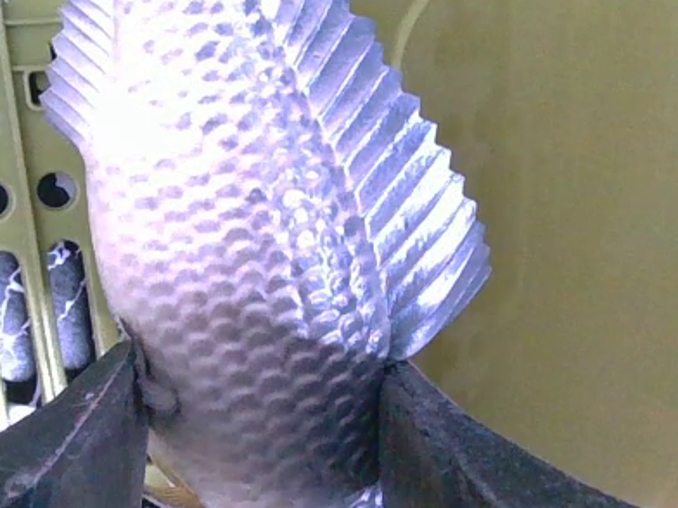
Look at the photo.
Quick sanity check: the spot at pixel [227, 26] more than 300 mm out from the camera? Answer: No
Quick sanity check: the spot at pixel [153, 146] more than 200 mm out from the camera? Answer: No
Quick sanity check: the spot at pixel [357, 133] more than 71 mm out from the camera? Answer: Yes
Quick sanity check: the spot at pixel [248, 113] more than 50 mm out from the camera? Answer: Yes
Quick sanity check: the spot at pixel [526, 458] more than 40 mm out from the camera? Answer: Yes
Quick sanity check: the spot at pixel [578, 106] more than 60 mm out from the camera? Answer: Yes
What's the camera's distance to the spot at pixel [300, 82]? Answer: About 121 mm
